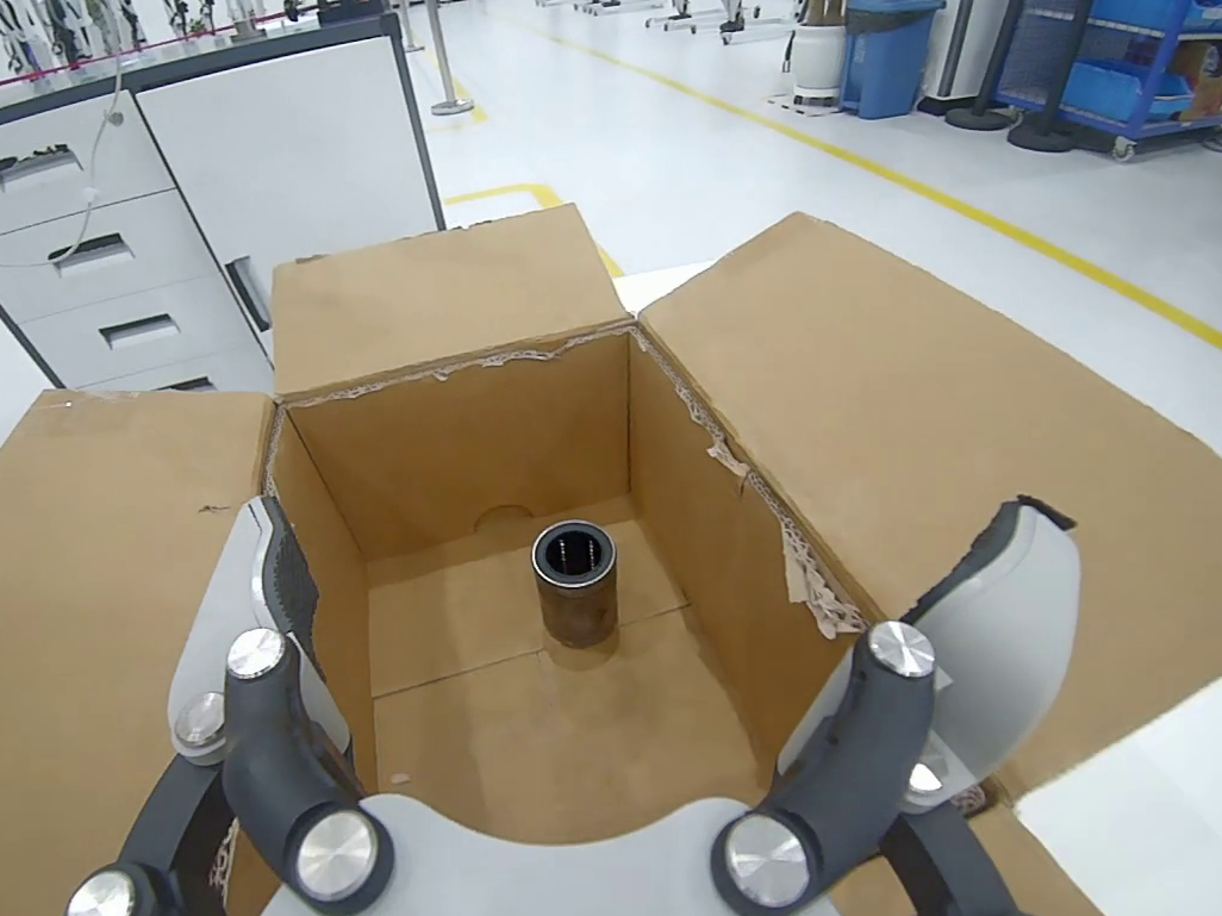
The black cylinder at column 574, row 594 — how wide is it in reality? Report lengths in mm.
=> 48 millimetres
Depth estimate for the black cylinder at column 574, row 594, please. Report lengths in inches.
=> 13.4 inches
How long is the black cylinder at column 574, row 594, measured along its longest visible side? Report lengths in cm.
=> 8.1 centimetres
